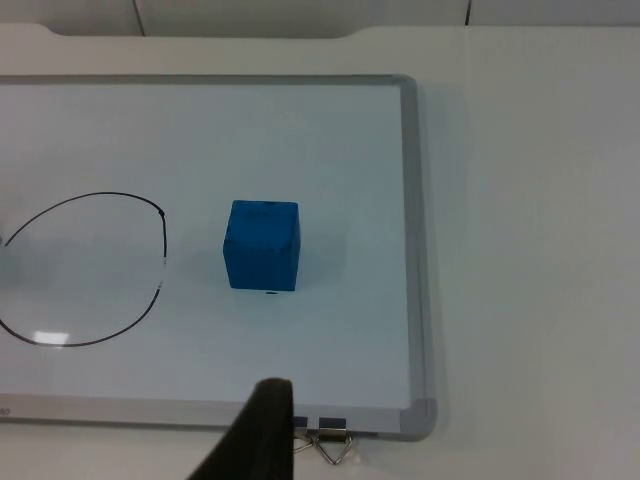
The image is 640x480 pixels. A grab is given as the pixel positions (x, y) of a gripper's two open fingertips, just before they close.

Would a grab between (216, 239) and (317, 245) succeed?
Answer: Yes

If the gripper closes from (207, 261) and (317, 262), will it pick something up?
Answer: Yes

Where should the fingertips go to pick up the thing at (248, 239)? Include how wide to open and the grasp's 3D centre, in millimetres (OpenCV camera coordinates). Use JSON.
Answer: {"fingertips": [[219, 247], [311, 252]], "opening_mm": 73, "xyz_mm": [-42, -5, 473]}

